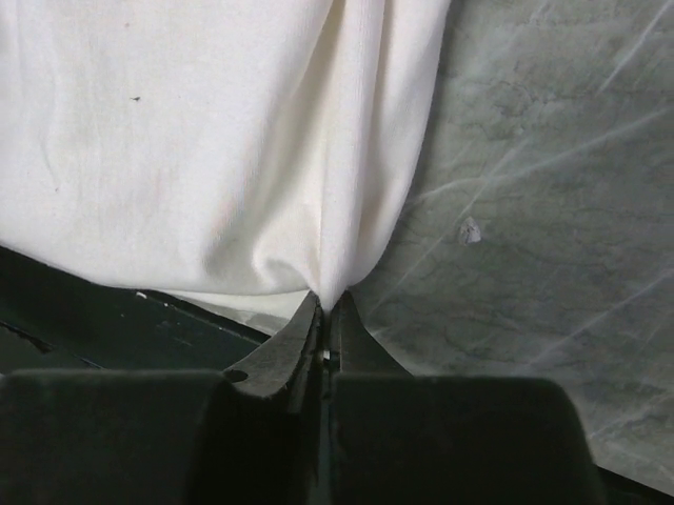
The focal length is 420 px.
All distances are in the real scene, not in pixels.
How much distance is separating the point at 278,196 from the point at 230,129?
2.4 cm

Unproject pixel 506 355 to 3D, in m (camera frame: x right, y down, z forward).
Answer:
(0.054, 0.036, 0.140)

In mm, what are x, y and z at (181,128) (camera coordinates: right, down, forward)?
(-52, -39, 131)

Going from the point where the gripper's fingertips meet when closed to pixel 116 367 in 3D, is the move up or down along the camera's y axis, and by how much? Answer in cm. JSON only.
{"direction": "down", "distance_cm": 4.5}

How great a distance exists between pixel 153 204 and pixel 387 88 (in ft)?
0.291

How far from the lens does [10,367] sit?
26.0 cm

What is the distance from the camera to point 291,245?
13.4cm

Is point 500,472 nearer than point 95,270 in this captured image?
Yes

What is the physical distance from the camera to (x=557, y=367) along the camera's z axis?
13.5cm

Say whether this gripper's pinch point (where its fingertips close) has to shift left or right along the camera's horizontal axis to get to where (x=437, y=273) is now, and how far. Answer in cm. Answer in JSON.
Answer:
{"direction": "right", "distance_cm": 3.5}

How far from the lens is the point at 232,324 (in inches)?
7.03

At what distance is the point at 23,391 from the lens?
1.30 inches

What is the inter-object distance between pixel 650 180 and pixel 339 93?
8.1 centimetres

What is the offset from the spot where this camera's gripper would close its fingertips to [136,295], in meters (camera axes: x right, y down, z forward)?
(-0.091, 0.002, 0.041)

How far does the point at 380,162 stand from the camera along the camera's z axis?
11.5 centimetres

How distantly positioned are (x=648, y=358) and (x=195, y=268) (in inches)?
5.71

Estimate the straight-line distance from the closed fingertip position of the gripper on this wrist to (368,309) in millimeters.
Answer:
14

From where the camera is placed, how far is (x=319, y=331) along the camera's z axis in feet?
0.350

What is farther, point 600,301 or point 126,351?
point 126,351

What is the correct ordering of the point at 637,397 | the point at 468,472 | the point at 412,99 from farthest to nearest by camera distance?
the point at 637,397 > the point at 412,99 > the point at 468,472

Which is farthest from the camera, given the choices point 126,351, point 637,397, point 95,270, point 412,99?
point 126,351

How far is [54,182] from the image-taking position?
15.2cm

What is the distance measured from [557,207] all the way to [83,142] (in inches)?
6.14

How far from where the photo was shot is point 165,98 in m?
0.129

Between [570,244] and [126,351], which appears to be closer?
[570,244]

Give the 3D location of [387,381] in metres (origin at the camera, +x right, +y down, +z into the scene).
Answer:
(0.003, 0.011, 0.033)

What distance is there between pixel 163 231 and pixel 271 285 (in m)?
0.041
